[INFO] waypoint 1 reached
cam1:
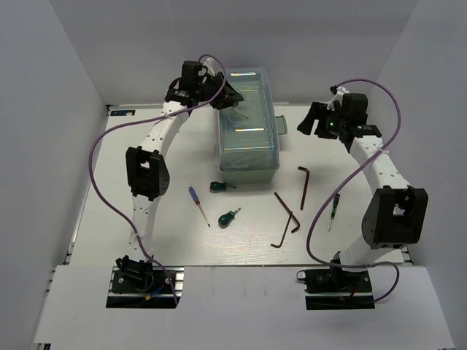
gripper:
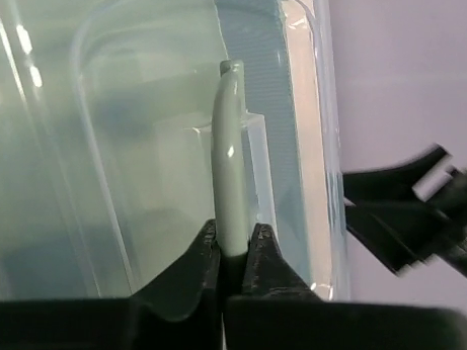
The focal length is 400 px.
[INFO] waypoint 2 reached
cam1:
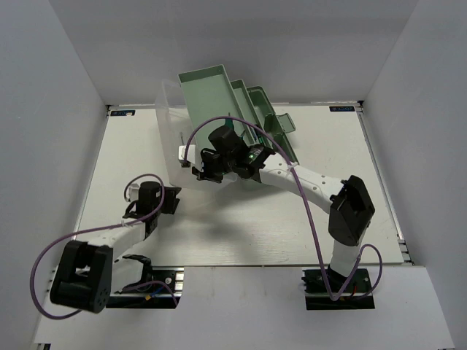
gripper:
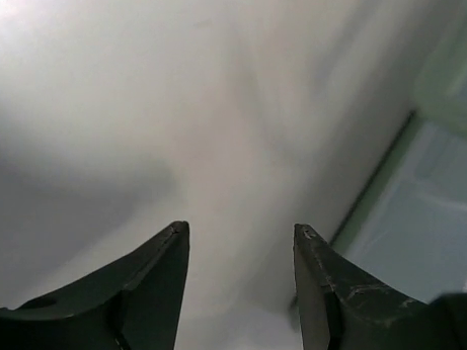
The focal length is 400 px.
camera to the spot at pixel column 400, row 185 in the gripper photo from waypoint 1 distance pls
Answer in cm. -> That's 39.6 centimetres.
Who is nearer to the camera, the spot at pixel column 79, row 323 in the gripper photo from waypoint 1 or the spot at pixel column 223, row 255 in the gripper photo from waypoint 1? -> Should be the spot at pixel column 79, row 323 in the gripper photo from waypoint 1.
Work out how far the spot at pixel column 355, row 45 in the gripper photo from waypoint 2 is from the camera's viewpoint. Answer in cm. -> It's roughly 23.0 centimetres from the lens.
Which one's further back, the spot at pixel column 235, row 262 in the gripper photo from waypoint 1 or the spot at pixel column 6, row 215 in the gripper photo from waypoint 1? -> The spot at pixel column 6, row 215 in the gripper photo from waypoint 1, I'd say.
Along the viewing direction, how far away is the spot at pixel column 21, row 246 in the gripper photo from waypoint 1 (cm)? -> Looks like 17.8 centimetres.
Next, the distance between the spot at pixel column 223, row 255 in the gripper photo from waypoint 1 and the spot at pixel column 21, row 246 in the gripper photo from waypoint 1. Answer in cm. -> I'd say 11.3 centimetres.
